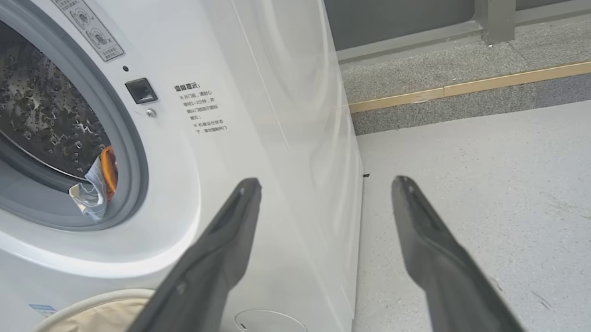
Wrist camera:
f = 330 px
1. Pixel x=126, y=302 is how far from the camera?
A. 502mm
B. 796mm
A. 502mm
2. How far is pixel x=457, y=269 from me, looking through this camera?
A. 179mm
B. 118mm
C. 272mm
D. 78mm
D. 78mm
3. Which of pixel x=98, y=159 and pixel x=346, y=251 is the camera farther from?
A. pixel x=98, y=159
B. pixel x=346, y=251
B. pixel x=346, y=251
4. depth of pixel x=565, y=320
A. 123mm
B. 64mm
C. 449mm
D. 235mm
C. 449mm
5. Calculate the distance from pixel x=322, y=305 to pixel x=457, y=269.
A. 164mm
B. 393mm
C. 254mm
B. 393mm
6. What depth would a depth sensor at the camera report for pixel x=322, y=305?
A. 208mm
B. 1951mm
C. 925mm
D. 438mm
D. 438mm
